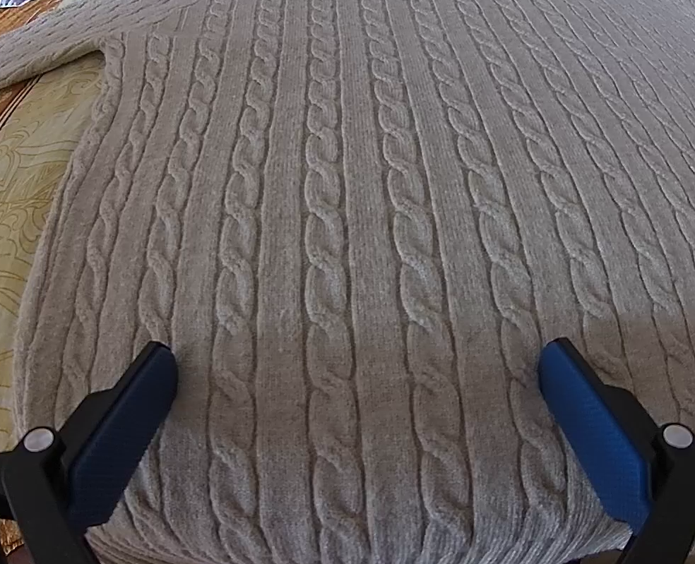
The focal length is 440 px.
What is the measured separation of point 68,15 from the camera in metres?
0.243

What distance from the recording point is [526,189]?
135 millimetres

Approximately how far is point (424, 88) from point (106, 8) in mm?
251

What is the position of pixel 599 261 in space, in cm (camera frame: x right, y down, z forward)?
(7.9, -0.4, 12.0)

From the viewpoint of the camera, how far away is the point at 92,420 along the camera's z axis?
0.245 ft

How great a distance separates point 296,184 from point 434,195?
0.045 m

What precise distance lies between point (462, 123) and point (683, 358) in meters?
0.115

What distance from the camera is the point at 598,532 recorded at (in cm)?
9.0

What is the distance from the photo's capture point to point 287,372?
0.110 metres

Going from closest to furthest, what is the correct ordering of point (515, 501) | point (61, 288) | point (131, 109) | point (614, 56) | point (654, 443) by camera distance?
point (654, 443) → point (515, 501) → point (61, 288) → point (131, 109) → point (614, 56)

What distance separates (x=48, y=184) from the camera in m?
0.154

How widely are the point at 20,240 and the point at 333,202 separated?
0.129 metres

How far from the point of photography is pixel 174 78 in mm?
171

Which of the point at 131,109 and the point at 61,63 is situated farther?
the point at 61,63

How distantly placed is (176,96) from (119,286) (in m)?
0.092

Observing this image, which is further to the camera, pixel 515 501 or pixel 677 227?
pixel 677 227

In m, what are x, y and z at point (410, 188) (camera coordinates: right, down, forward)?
(0.020, -0.030, 0.138)

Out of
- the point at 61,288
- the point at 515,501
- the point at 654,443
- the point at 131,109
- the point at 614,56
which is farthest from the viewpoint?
the point at 614,56

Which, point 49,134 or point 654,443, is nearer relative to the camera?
point 654,443

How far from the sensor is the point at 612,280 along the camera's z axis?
4.61 inches

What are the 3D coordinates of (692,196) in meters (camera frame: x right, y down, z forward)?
(0.138, -0.029, 0.131)

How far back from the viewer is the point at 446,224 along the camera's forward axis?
0.130 meters

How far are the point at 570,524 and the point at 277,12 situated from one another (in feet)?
0.845
